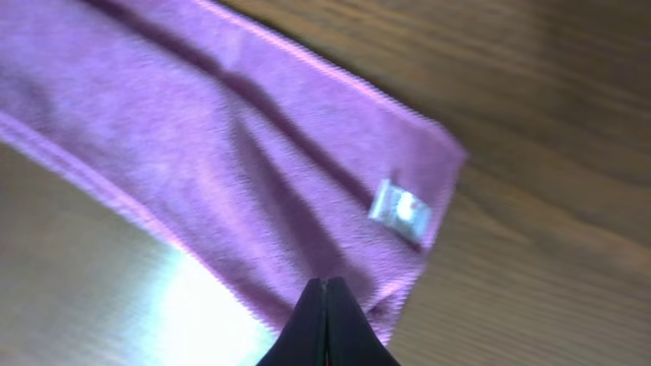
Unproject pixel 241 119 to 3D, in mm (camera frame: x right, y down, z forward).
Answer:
(-43, -33, 176)

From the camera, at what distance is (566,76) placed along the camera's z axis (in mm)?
163

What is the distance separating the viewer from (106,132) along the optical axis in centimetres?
18.8

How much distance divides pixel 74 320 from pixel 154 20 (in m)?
0.184

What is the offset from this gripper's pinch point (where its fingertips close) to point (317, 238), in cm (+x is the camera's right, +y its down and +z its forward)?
(-0.2, -0.4, 8.2)

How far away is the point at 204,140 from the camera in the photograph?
0.178 m

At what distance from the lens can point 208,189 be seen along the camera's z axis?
0.594ft

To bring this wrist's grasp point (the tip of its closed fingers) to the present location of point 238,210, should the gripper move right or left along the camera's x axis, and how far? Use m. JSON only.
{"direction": "left", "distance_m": 0.046}

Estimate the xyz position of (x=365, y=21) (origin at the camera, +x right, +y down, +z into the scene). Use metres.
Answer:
(0.022, -0.083, 0.171)

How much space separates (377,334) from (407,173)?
0.088m

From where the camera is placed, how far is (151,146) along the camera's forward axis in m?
0.185

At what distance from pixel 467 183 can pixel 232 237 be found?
129 mm

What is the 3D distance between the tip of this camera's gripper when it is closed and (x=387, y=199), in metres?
0.090

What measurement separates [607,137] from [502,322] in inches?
4.24

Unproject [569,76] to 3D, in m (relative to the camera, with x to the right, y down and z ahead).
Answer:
(0.123, -0.052, 0.163)

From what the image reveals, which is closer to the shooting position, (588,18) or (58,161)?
(588,18)

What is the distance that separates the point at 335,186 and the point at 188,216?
84mm

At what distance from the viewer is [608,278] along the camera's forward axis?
16.6cm

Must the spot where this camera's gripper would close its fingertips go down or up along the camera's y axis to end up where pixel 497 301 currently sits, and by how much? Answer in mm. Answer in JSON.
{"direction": "down", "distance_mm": 28}

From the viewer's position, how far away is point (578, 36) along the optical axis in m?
0.162

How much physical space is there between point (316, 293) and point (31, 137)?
8.35 inches

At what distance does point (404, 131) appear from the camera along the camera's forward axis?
172 millimetres

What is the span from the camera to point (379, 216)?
0.174 m

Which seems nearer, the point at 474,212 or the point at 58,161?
the point at 474,212

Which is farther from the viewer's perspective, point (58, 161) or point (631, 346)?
point (58, 161)
